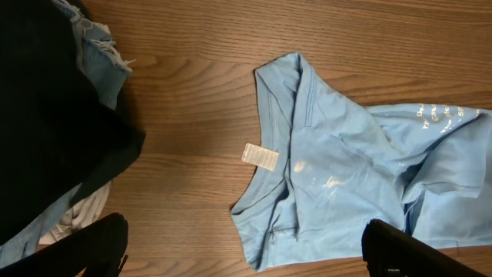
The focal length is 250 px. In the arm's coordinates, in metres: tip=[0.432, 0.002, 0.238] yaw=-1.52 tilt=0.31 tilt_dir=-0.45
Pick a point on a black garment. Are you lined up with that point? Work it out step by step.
Black garment: at (78, 127)
Going straight down, the gripper lands at: (218, 130)
Error right in the image ~ -0.093 m
Error up in the image ~ 0.029 m
Image right, in the arm's axes = (cos(yaw), sin(yaw)) = (cos(-1.52), sin(-1.52)) = (0.051, -0.999)
Image up, in the arm's axes = (-sin(yaw), cos(yaw)) = (0.999, 0.051)
Move = error right * image right + error up * image up = -0.093 * (0.051, -0.999) + 0.029 * (0.999, 0.051) = (0.024, 0.094) m
New position = tip + move = (0.432, 0.002) + (0.024, 0.094) = (0.456, 0.096) m
Distance to move = sqrt(0.024**2 + 0.094**2) = 0.097 m
Lined up (within 0.02 m)? 0.097 >= 0.02, so no
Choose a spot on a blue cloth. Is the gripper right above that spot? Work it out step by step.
Blue cloth: at (385, 162)
Going straight down, the gripper lands at: (218, 130)
Error right in the image ~ 0.252 m
Error up in the image ~ -0.052 m
Image right, in the arm's axes = (cos(yaw), sin(yaw)) = (cos(-1.52), sin(-1.52)) = (0.051, -0.999)
Image up, in the arm's axes = (-sin(yaw), cos(yaw)) = (0.999, 0.051)
Move = error right * image right + error up * image up = 0.252 * (0.051, -0.999) + (-0.052) * (0.999, 0.051) = (-0.039, -0.254) m
New position = tip + move = (0.432, 0.002) + (-0.039, -0.254) = (0.393, -0.252) m
Distance to move = sqrt((-0.039)**2 + (-0.254)**2) = 0.257 m
Lined up (within 0.02 m)? 0.257 >= 0.02, so no
